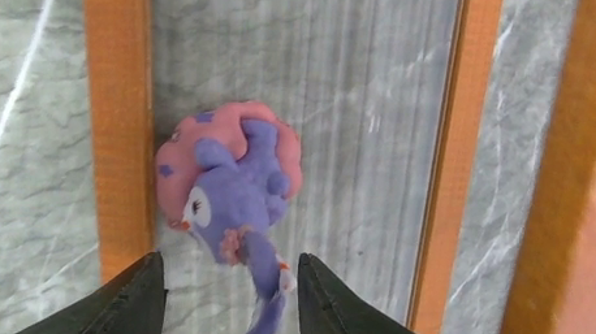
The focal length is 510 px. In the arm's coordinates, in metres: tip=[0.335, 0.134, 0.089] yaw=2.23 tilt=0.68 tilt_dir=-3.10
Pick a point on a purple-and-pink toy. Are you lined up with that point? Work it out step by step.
Purple-and-pink toy: at (230, 160)
Going straight down, the gripper lands at: (202, 238)
Error right in the image ≈ 0.016 m
Error up in the image ≈ 0.022 m
Image right, in the arm's axes = (cos(yaw), sin(yaw)) = (cos(2.23), sin(2.23)) = (-0.612, 0.790)
Image up, in the arm's axes = (-sin(yaw), cos(yaw)) = (-0.790, -0.612)
Move = error right × image right + error up × image up = 0.016 × (-0.612, 0.790) + 0.022 × (-0.790, -0.612) = (-0.027, -0.001) m
Target = tip + move = (0.335, 0.134) + (-0.027, -0.001) = (0.308, 0.133) m
Distance to move = √((-0.027)² + (-0.001)²) = 0.027 m
Lined up (within 0.02 m)? 0.027 ≥ 0.02, so no
